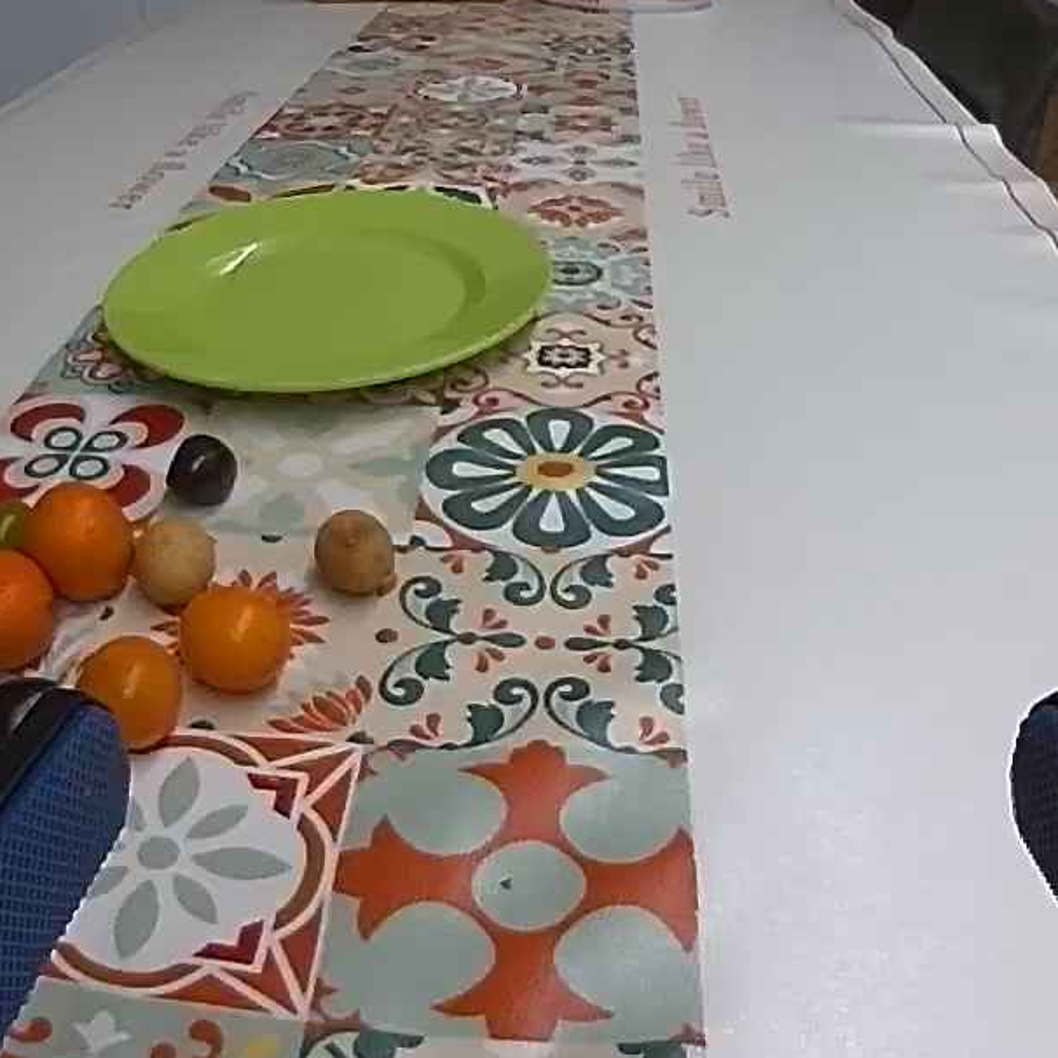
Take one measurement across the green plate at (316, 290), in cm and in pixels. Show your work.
Actual size: about 21.6 cm
Edge pixels: (103, 316), (547, 267)
Size in the image = sqrt((547 - 103)^2 + (316 - 267)^2) = 447 px
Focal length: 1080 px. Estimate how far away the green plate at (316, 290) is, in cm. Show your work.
Depth = focal length * actual size / size in the image = 1080 * 21.6 / 447 = 52.2 cm
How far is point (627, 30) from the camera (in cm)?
111.0
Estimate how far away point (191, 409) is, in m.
0.441
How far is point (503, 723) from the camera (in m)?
0.300
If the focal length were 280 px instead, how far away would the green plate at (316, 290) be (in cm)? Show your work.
Depth = focal length * actual size / size in the image = 280 * 21.6 / 447 = 13.5 cm
